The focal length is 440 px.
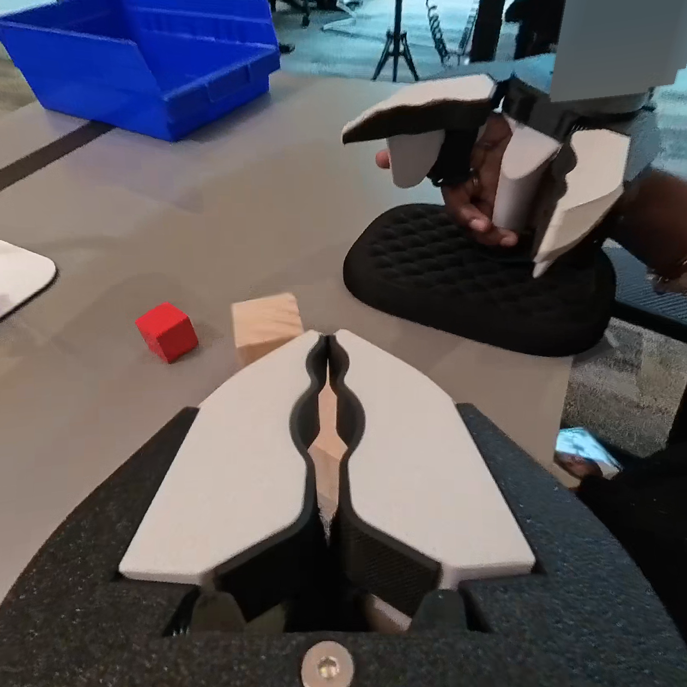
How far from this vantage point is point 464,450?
8.4 centimetres

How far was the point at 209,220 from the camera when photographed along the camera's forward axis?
40.7 cm

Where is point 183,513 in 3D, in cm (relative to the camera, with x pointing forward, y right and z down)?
(7.1, -2.7, 2.8)

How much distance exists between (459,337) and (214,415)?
0.749ft

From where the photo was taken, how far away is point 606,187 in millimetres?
195

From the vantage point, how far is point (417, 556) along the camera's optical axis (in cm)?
6.5

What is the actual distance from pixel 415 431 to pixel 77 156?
0.583m

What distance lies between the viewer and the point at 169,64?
692 mm

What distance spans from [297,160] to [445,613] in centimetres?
49.0

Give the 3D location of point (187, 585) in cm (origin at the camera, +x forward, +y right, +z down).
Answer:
(6.1, -2.3, 3.5)

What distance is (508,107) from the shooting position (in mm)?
261

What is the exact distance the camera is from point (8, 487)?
22.7cm

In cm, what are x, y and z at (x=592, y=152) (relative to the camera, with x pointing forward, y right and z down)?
(21.1, 11.4, -8.7)

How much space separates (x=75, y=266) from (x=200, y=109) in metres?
0.276

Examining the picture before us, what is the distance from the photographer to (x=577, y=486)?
254 millimetres

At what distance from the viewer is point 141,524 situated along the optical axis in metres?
0.069

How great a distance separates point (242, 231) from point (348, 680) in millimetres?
381
